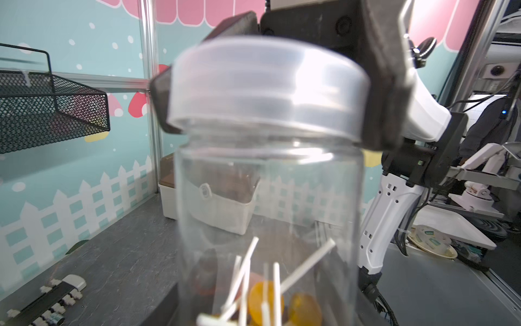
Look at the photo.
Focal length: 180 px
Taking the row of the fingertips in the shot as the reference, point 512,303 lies below it.
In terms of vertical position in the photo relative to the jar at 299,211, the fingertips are further down.
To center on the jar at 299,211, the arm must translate right.
